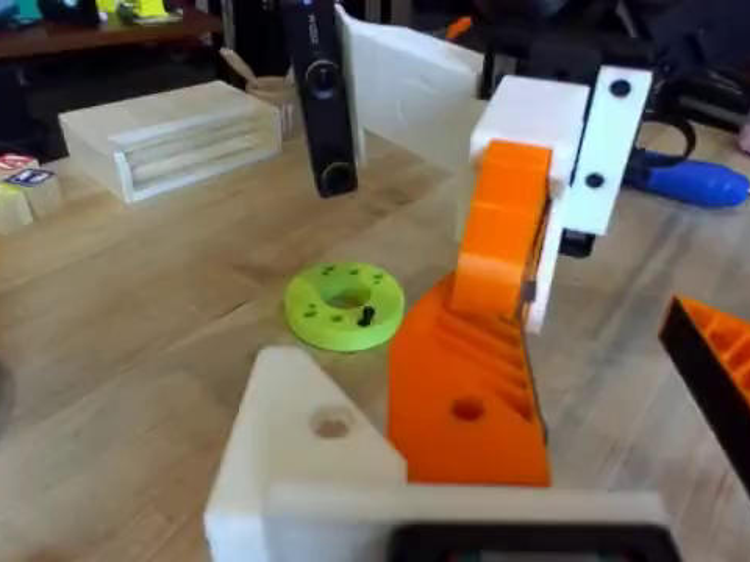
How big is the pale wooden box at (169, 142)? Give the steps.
Physical span ≈ 20.7 cm
Opposite edges: (76, 162), (278, 119)
Span in the image = √((278 − 76)² + (162 − 119)²) = 207 px
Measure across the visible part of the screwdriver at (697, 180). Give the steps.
Physical span ≈ 4.5 cm
Opposite edges: (694, 203), (701, 162)
Span in the image = √((701 − 694)² + (203 − 162)²) = 42 px
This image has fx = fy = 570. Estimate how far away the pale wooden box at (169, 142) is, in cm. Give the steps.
Depth = focal length × physical span ÷ span in the image = 570 × 20.7 ÷ 207 = 57.0 cm
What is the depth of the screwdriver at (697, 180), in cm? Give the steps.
Depth = focal length × physical span ÷ span in the image = 570 × 4.5 ÷ 42 = 61.1 cm
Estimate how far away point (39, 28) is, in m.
1.317
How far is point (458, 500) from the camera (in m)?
0.085
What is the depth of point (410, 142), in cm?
31.3
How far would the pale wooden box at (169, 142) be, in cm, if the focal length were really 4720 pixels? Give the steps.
Depth = focal length × physical span ÷ span in the image = 4720 × 20.7 ÷ 207 = 472.0 cm
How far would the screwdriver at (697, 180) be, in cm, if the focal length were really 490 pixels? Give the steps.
Depth = focal length × physical span ÷ span in the image = 490 × 4.5 ÷ 42 = 52.5 cm
